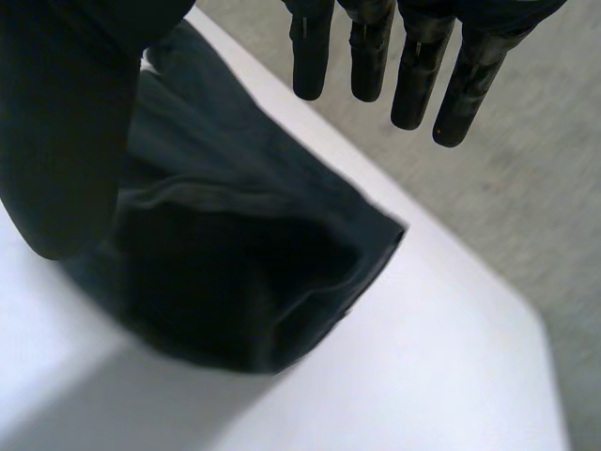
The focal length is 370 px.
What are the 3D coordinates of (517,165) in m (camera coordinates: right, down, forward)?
(0.372, -0.095, 0.619)

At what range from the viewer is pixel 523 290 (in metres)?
0.68

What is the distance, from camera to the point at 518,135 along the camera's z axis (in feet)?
1.98

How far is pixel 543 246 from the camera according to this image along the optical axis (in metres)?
0.64

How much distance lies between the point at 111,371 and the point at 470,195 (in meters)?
0.63

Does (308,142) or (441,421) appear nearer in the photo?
(441,421)

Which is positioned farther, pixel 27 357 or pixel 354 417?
pixel 354 417

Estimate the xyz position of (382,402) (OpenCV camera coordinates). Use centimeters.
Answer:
(8.5, 18.0, 36.7)

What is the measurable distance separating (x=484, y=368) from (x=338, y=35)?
23.51 inches

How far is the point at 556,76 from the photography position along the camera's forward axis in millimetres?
556

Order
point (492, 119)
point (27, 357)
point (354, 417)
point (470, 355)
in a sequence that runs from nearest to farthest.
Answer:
1. point (27, 357)
2. point (354, 417)
3. point (470, 355)
4. point (492, 119)

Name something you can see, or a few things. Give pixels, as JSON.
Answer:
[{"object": "shorts", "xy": [245, 282]}]

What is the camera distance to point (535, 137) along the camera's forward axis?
23.40 inches

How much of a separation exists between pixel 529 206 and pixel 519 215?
22 millimetres

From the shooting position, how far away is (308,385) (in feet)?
1.06

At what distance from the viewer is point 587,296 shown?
25.15 inches

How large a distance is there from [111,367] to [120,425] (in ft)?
0.12

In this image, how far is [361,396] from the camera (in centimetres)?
35.5
